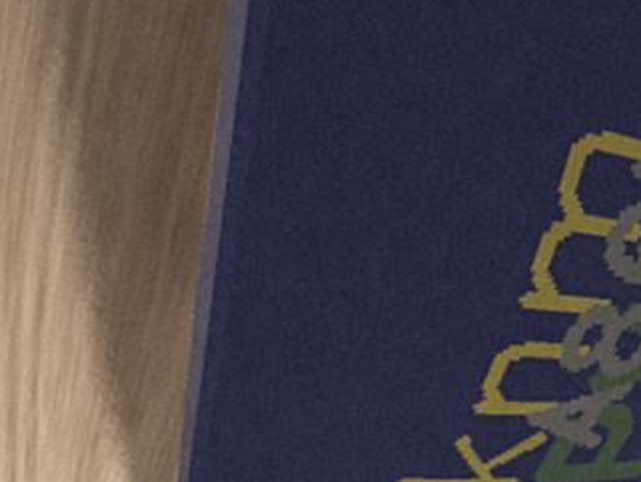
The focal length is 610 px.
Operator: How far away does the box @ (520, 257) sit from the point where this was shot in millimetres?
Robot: 29 millimetres.
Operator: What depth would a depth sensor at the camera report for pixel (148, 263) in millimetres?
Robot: 127 millimetres.
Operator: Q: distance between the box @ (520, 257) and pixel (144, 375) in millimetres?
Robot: 128 millimetres.
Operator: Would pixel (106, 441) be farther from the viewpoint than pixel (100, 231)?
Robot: Yes.
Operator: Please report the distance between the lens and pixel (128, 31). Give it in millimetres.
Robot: 104 millimetres.
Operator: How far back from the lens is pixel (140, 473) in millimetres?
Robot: 157 millimetres.
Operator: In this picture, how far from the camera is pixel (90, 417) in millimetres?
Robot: 145 millimetres.
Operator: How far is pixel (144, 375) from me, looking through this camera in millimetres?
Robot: 141 millimetres.
